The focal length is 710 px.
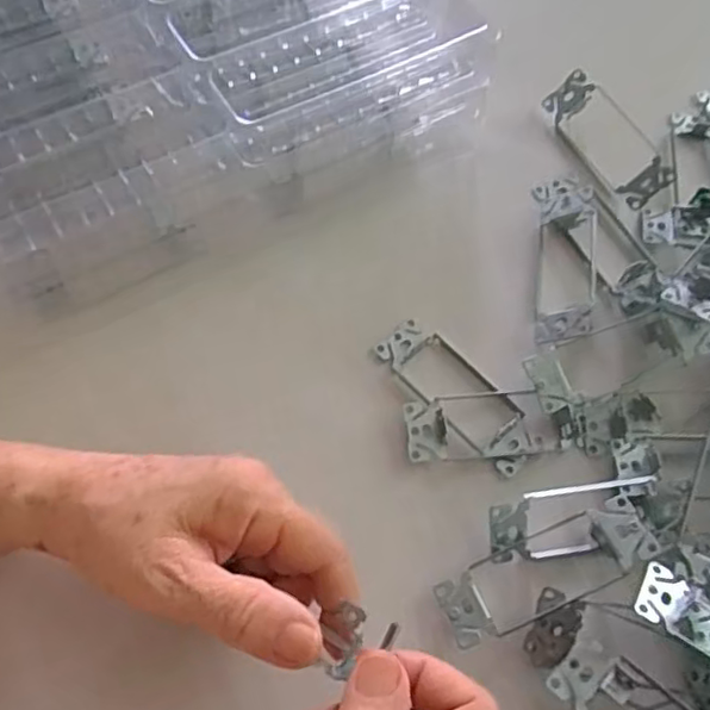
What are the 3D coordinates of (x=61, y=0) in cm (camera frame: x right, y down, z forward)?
(-18.0, -21.7, 43.8)

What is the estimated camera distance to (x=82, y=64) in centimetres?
41.9

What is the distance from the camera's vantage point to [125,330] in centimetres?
41.4

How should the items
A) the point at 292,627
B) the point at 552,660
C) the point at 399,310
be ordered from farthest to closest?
the point at 399,310 > the point at 552,660 > the point at 292,627

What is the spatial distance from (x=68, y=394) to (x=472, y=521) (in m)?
0.229

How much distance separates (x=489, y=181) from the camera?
475 mm

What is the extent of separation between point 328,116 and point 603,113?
0.212 m

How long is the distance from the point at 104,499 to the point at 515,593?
20.8cm

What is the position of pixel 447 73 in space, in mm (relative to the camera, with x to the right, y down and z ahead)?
(55, -169, 428)

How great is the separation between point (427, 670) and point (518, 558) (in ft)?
0.386

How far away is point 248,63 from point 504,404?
0.813 ft

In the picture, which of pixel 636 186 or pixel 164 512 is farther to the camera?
pixel 636 186

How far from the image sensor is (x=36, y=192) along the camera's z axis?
14.75 inches

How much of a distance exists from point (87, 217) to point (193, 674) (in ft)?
0.773

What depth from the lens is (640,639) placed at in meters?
0.363

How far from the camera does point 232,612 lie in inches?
10.41

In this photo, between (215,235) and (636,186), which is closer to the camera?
(215,235)

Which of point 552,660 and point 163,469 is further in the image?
point 552,660

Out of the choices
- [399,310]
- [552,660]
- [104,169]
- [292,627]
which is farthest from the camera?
[399,310]

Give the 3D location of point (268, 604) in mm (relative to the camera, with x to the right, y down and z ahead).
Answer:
(-33, 94, 269)

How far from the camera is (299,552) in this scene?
0.298 meters

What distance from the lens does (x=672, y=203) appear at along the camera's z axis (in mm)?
463

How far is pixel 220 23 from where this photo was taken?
1.431ft
